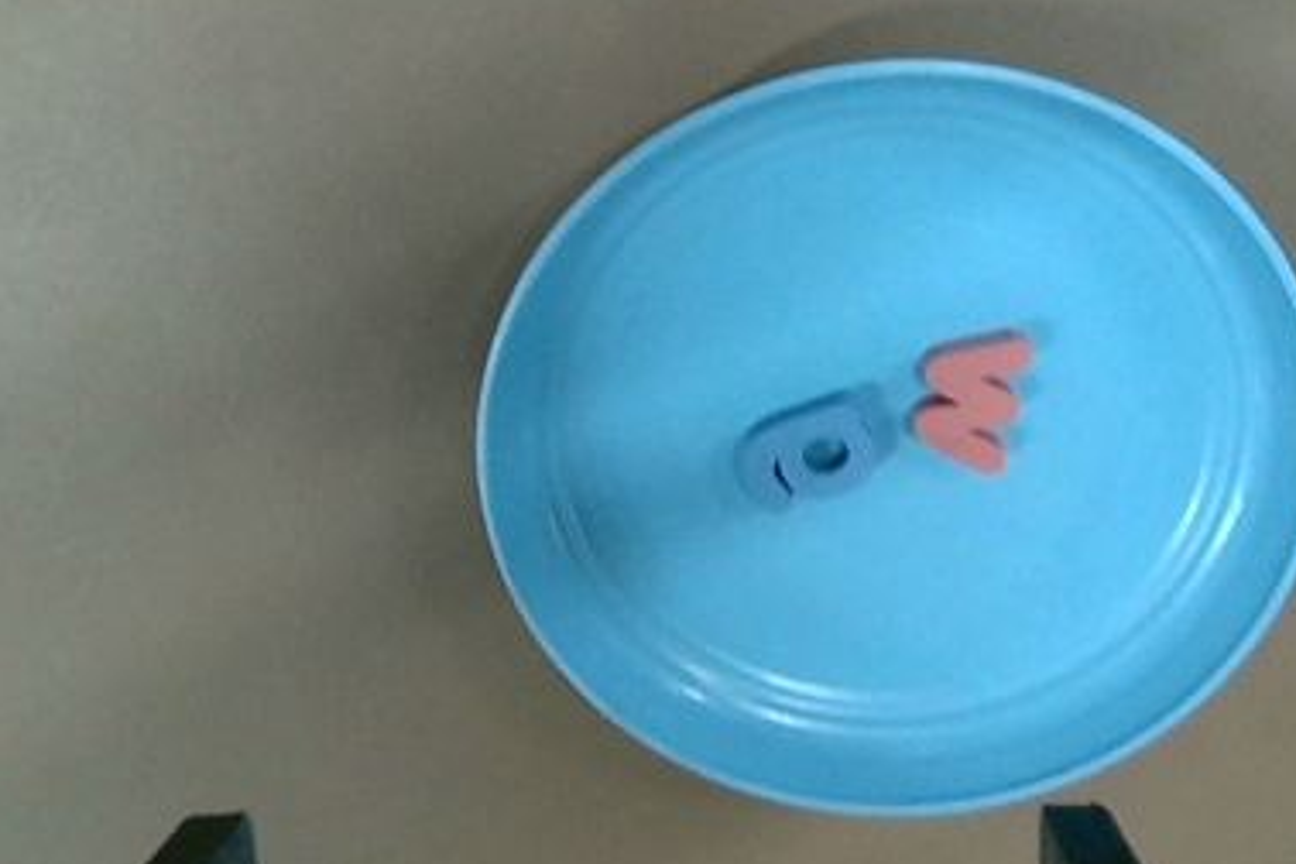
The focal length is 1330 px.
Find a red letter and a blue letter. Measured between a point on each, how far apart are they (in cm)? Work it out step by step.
Red letter: at (972, 396), depth ≈ 31.6 cm
Blue letter: at (810, 454), depth ≈ 32.8 cm
Difference in the image plane ≈ 4.0 cm
Depth difference = 32.8 - 31.6 = 1.2 cm
Total distance = √(difference in the image plane² + depth difference²) = √(4.0² + 1.2²) = 4.2 cm
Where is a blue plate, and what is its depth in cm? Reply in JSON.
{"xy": [1112, 550], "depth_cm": 33.4}
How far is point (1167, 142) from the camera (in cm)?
27.3
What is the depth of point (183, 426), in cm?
33.9
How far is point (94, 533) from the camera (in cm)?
35.2
